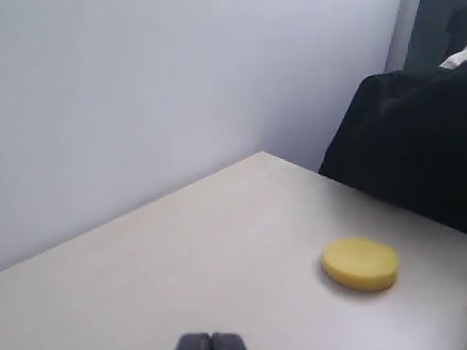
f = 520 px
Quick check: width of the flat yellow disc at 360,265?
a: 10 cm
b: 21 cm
a

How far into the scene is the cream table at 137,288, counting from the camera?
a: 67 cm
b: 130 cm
a

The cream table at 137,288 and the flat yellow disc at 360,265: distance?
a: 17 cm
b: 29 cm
b

